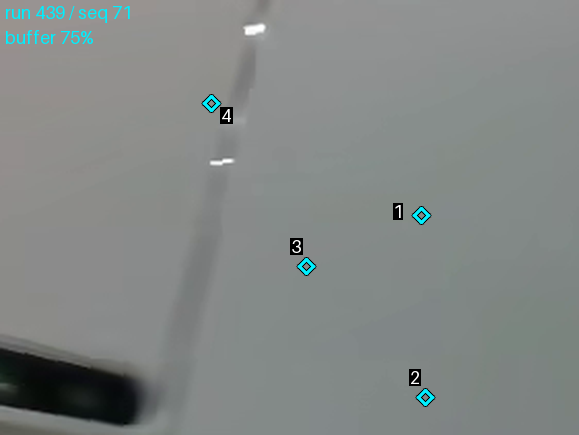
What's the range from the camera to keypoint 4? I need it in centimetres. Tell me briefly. The z-distance from the camera to keypoint 4 is 83.4 centimetres.
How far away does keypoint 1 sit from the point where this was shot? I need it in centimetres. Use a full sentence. The distance from the camera to keypoint 1 comes out to 85.0 centimetres.
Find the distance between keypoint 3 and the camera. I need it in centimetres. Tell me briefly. Keypoint 3 has a depth from the camera of 83.3 centimetres.
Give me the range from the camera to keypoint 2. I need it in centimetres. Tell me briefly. Along the camera's viewing axis, keypoint 2 is 83.6 centimetres out.
